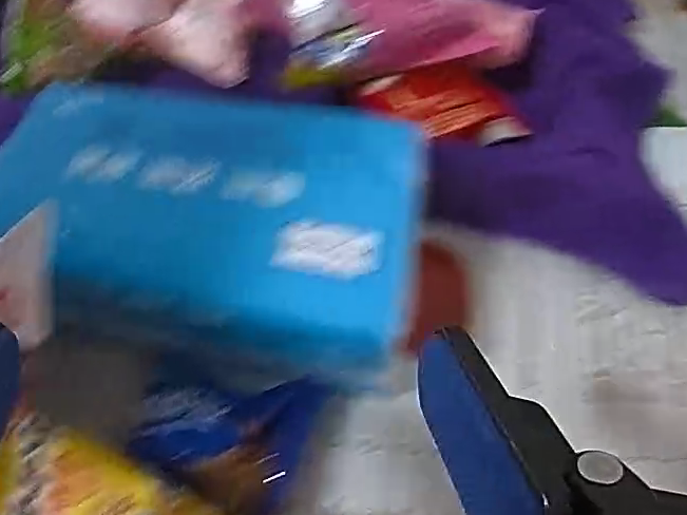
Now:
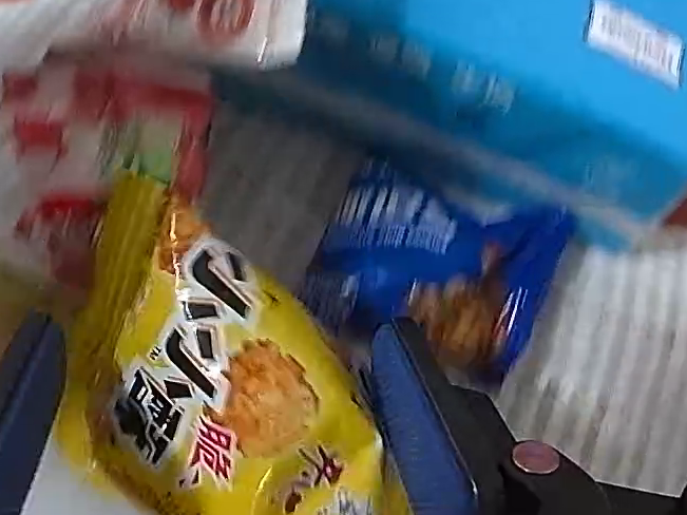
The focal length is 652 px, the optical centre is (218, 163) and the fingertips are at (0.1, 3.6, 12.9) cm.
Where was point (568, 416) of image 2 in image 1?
out of view
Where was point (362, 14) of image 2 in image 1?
[113, 278]
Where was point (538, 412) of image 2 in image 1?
out of view
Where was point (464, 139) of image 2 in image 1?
[220, 343]
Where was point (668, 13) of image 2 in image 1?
[368, 209]
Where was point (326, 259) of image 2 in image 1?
[134, 442]
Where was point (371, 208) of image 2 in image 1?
[164, 400]
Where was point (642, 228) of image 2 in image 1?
[383, 375]
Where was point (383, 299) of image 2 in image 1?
[178, 467]
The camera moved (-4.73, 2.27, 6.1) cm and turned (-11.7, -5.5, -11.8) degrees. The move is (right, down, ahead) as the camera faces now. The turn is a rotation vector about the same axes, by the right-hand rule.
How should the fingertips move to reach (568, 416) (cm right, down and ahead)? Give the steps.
Same point in image 1: out of view, so can't triangulate
Estimated depth ≈ 13.6 cm
Right of the camera ≈ 8.7 cm
Down from the camera ≈ 6.3 cm
Offset = (right, down, depth) - fingertips = (8.7, 6.3, 13.6) - (0.1, 3.6, 12.9) = (8.6, 2.7, 0.7) cm
Between the fingers? no
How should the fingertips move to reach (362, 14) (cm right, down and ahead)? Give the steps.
Same point in image 1: (113, 278)
Lens distortion: small
Without the rotation = (113, 278) rotated by (11.7, 5.5, 11.8) degrees = (170, 127)
Shift in x = 170 - 362 = -192 px
Pixels from centre = 170 - 218 = -48 px
Depth = (focal length × move right - pixels from centre × move ahead) / shift = (652 × (-4.73) - (-48) × 6.1) / (-192) = (-3083.96 - (-292.8)) / (-192) = -2791.16 / (-192) = 14.5 cm
Right of the camera = (x - centre x) × depth / focal length = (362 - 218) × 14.5 / 652 = 3.2 cm
Down from the camera = (y - centre y) × depth / focal length = (14 - 163) × 14.5 / 652 = -3.3 cm
Offset = (right, down, depth) - fingertips = (3.2, -3.3, 14.5) - (0.1, 3.6, 12.9) = (3.1, -6.9, 1.6) cm
Between the fingers? no
